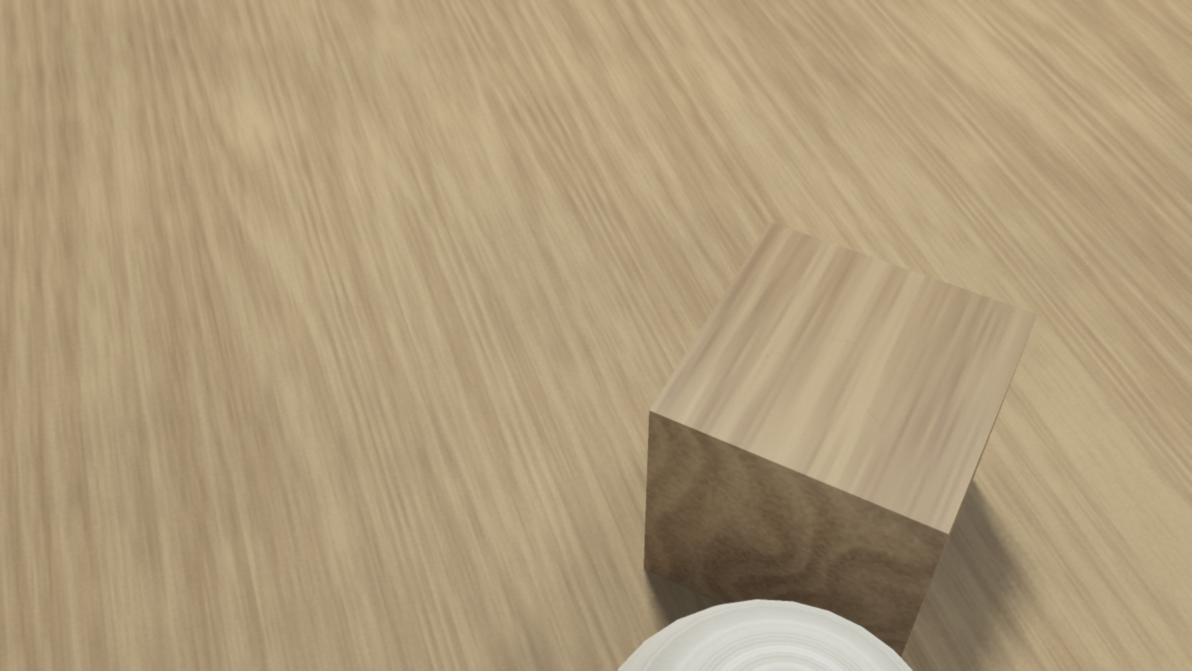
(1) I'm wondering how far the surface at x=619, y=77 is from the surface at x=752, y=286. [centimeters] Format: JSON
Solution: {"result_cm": 14}
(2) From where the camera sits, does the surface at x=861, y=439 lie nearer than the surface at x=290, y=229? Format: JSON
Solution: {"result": true}
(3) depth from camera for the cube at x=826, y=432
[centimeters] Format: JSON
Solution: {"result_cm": 19}
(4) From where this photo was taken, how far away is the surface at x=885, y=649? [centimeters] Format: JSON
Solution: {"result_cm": 17}
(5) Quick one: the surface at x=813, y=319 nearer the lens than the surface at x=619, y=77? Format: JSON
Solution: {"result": true}
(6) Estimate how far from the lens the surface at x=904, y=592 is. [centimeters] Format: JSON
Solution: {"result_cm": 20}
